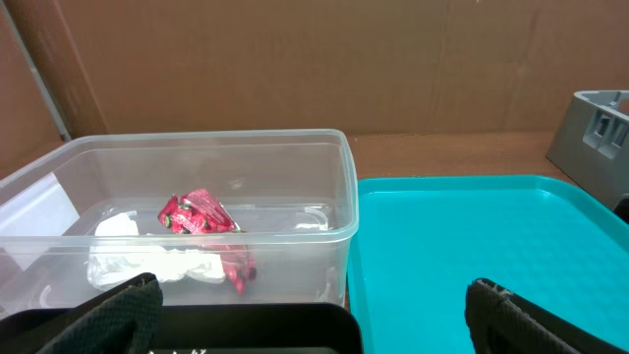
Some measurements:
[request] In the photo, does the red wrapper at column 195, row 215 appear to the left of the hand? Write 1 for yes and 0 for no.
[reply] 1
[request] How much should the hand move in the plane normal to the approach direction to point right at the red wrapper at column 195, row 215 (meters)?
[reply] Left: 0.129 m / down: 0.113 m.
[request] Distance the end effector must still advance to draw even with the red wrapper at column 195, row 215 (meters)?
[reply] 0.215 m.
